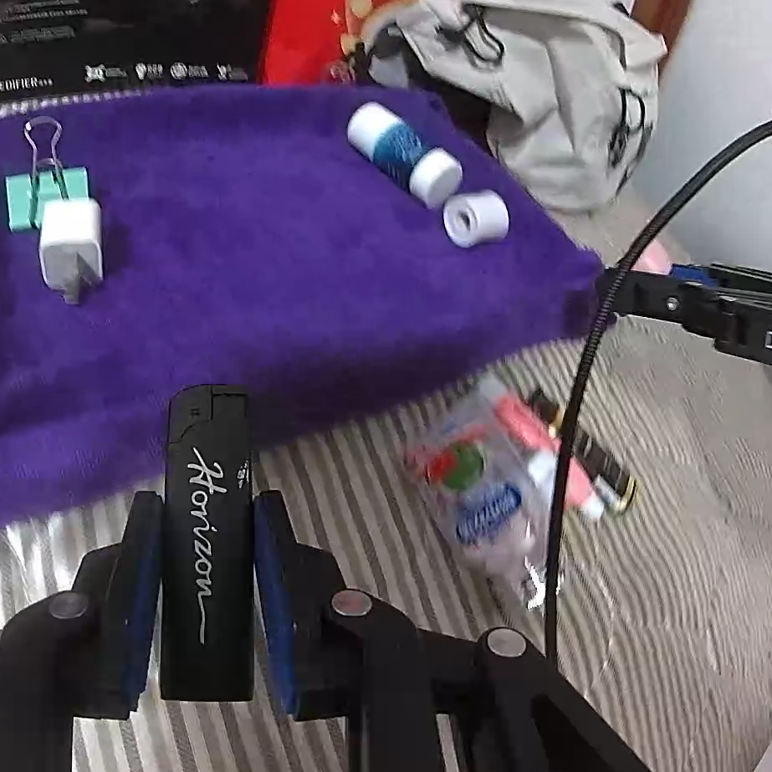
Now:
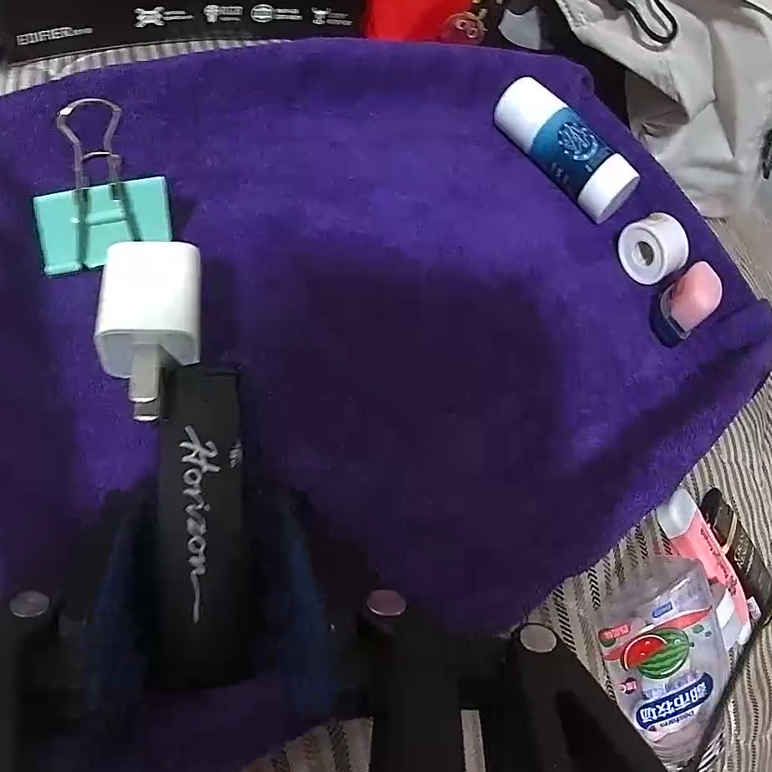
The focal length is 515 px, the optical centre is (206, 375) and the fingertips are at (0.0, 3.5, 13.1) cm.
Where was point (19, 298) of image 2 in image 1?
out of view
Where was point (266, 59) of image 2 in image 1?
[166, 98]
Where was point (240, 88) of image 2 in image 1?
[147, 117]
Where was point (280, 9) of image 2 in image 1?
[192, 67]
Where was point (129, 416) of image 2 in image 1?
[62, 303]
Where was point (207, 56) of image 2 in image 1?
[131, 99]
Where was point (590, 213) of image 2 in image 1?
[420, 198]
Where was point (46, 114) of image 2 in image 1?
[17, 132]
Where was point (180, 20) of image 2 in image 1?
[117, 77]
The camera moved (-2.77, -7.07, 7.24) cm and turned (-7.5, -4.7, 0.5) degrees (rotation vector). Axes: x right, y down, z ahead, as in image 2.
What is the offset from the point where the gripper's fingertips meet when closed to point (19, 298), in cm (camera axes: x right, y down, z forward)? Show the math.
In image 1: out of view, so can't triangulate
Depth ≈ 14.6 cm
Right of the camera ≈ -5.6 cm
Down from the camera ≈ -2.3 cm
Offset = (right, down, depth) - fingertips = (-5.6, -2.3, 14.6) - (0.0, 3.5, 13.1) = (-5.6, -5.8, 1.5) cm
If I closed now, would that point be between the fingertips? no
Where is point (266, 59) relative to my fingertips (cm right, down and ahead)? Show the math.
In image 1: (166, 98)
Lens distortion: too large to triangulate
Depth ≈ 17.9 cm
Right of the camera ≈ 2.4 cm
Down from the camera ≈ -12.8 cm
Offset = (right, down, depth) - fingertips = (2.4, -12.8, 17.9) - (0.0, 3.5, 13.1) = (2.4, -16.3, 4.8) cm
If I closed now, would that point be between the fingertips? no
